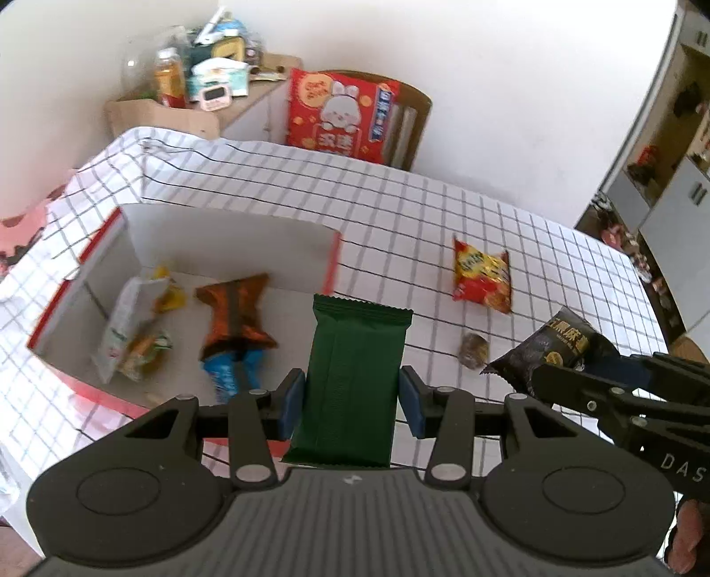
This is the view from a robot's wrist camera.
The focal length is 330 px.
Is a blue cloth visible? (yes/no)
No.
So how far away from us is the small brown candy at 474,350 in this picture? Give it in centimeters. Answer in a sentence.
The distance between the lens and the small brown candy at 474,350 is 36.2 centimeters.
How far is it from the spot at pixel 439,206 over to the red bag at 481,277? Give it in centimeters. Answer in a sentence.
The distance separating the spot at pixel 439,206 and the red bag at 481,277 is roughly 21.4 centimeters.
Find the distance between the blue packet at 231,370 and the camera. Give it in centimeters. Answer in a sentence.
The distance between the lens and the blue packet at 231,370 is 29.1 centimeters.
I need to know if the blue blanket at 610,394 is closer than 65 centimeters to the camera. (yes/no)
This photo doesn't show any blue blanket.
